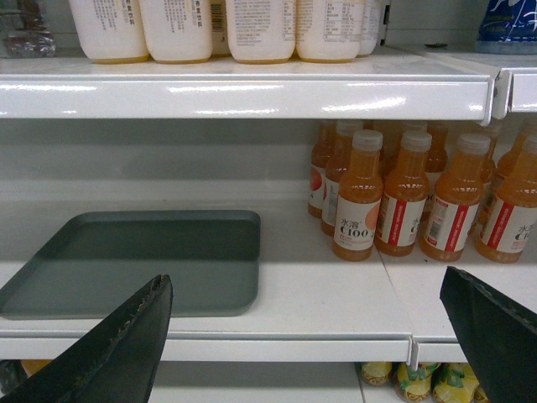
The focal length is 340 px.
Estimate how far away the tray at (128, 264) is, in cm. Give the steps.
Physical size ≈ 34.4 cm
Opposite edges: (24, 266), (258, 262)
Size in the image = sqrt((258 - 24)^2 + (266 - 262)^2) = 234 px
Distance = focal length * physical size / size in the image = 340 * 34.4 / 234 = 50.0 cm
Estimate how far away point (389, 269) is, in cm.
50.7
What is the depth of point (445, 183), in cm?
48.3
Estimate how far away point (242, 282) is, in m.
0.469
